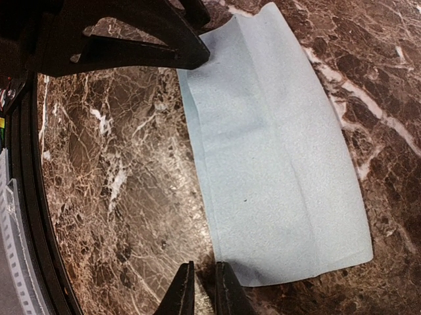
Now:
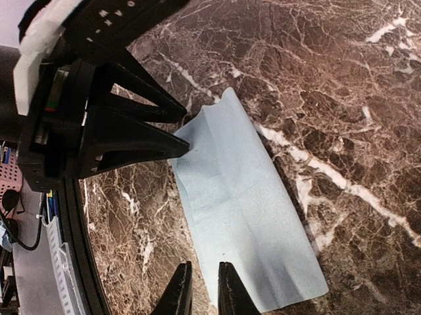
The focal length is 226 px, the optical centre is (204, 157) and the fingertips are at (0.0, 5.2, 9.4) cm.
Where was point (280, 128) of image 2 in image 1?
[310, 45]
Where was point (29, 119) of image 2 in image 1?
out of view
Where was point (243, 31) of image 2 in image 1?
out of view
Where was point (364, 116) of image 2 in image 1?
[398, 55]
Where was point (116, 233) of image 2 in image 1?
[76, 160]
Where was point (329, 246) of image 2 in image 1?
[364, 180]
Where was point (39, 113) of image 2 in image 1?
out of view
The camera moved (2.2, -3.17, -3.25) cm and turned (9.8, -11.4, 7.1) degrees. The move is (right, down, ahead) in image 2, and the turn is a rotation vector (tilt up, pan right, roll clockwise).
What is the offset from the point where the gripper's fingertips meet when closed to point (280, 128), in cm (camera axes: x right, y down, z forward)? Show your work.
Same point in image 1: (310, 45)
Lens distortion: too large to triangulate
Depth by eye ≈ 12.7 cm
Right of the camera ≈ 4.5 cm
Down from the camera ≈ -1.7 cm
From the fingertips = (right, down, depth) − fingertips = (4.5, -1.7, 12.7) − (0.0, 5.2, 9.4) = (4.5, -6.9, 3.3) cm
Would the fingertips close on that exact spot? no
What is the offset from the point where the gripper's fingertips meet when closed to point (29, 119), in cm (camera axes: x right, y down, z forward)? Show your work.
Same point in image 1: out of view, so can't triangulate
Depth by eye ≈ 7.7 cm
Right of the camera ≈ -7.6 cm
Down from the camera ≈ -1.7 cm
From the fingertips = (right, down, depth) − fingertips = (-7.6, -1.7, 7.7) − (0.0, 5.2, 9.4) = (-7.6, -6.9, -1.7) cm
Would the fingertips close on that exact spot? no
